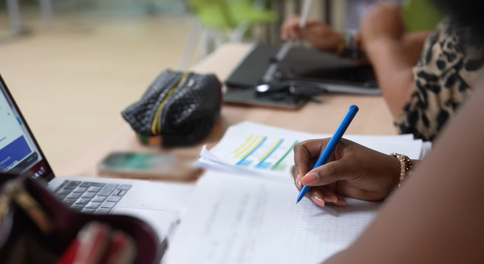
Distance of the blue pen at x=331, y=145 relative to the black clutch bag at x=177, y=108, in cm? I get 39.1 cm.
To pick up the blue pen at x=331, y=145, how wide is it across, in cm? My estimate is 1.1 cm.
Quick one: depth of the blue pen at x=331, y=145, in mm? About 850 mm from the camera.
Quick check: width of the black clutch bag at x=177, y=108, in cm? Around 16.7 cm across.
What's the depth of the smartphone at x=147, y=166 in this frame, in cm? About 88.2 cm.
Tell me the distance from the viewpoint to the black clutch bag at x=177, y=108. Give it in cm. Roughly 116.6 cm.
